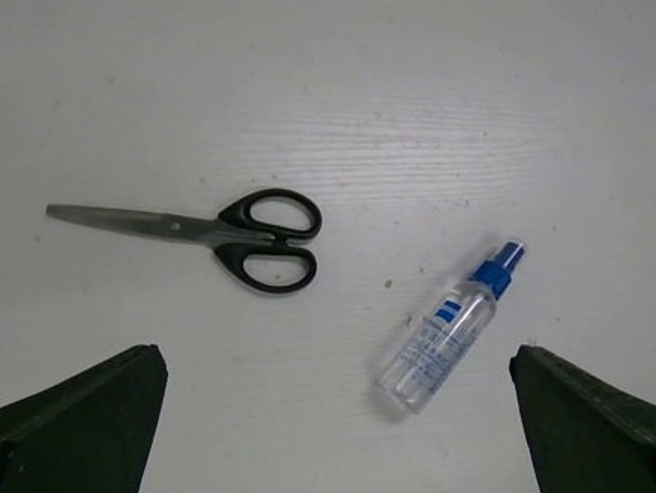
**Question:** How far away from the viewer does the spot at pixel (x=174, y=39) sit (inches)? Answer in JSON.
**Answer:** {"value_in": 14.8}

**Question:** Looking at this photo, what's the depth of the spot at pixel (x=343, y=179) (inches)? Answer in JSON.
**Answer:** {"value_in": 15.0}

**Question:** Let me know the depth of the spot at pixel (x=143, y=176). Give it in inches. Answer in JSON.
**Answer:** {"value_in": 14.1}

**Question:** The spot at pixel (x=343, y=179) from the spot at pixel (x=143, y=176), distance (inches)? Answer in JSON.
**Answer:** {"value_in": 4.8}

**Question:** Give me the range from the camera to the spot at pixel (x=331, y=227). Give it in inches. Answer in JSON.
**Answer:** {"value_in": 14.7}

**Question:** please estimate depth for the spot at pixel (x=230, y=378)
Give it in inches. Answer in JSON.
**Answer:** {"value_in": 13.7}

**Question:** Please tell me the depth of the spot at pixel (x=362, y=414) as seen from the camera. Give it in inches. Answer in JSON.
**Answer:** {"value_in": 14.1}

